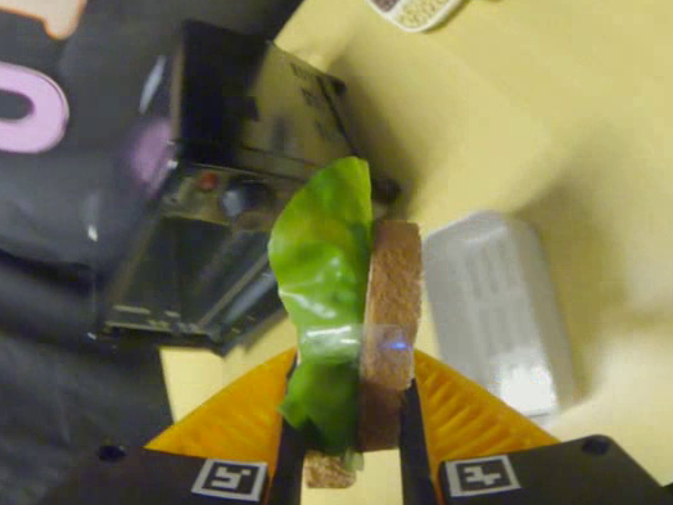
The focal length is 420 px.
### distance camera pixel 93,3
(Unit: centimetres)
Its depth is about 46.7 centimetres.

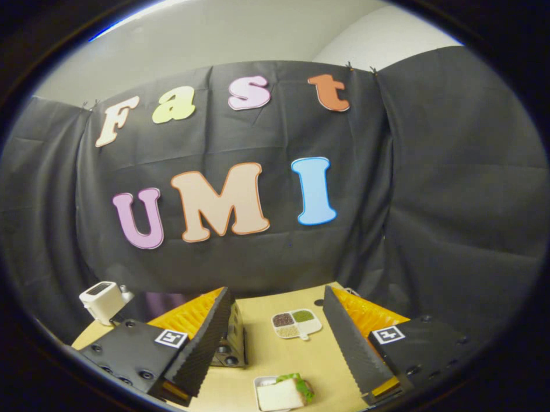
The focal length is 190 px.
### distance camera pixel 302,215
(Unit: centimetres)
Its depth is about 78.4 centimetres.

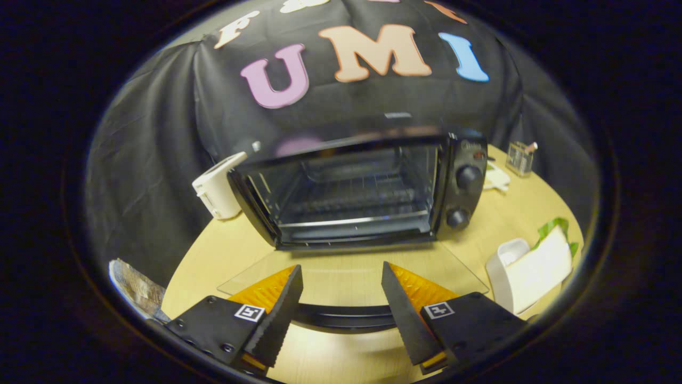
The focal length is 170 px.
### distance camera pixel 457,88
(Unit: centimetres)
Its depth is about 43.2 centimetres.

